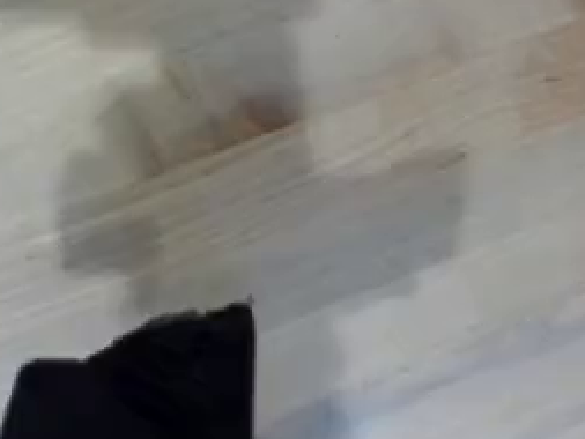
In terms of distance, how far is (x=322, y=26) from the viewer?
0.398 m

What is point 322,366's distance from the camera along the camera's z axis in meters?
0.425

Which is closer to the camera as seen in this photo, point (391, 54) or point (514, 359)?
point (391, 54)

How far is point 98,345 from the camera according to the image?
0.401 meters

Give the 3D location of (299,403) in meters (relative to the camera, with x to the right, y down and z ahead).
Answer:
(0.003, 0.094, 0.426)

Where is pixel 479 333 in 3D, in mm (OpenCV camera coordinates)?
(97, 60, 440)

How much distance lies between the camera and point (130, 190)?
392 millimetres

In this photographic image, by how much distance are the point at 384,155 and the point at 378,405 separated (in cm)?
12.9

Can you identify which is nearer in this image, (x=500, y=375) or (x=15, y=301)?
(x=15, y=301)

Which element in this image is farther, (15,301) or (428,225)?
(428,225)

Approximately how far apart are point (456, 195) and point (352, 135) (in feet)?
0.203

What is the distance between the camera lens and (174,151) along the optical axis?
0.393 metres

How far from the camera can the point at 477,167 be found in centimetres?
42.4

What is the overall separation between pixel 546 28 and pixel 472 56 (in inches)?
1.55

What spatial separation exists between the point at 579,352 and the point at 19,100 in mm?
311

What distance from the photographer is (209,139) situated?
395 millimetres

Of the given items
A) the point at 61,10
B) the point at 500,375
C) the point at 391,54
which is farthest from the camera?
the point at 500,375

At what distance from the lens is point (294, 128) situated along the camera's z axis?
0.403 meters

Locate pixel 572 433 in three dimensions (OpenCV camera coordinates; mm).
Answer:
(152, 117, 461)

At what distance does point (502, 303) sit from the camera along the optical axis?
0.439 m

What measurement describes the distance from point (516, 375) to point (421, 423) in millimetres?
57

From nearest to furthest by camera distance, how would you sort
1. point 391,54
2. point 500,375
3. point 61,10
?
point 61,10
point 391,54
point 500,375

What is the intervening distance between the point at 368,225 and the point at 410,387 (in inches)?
3.52
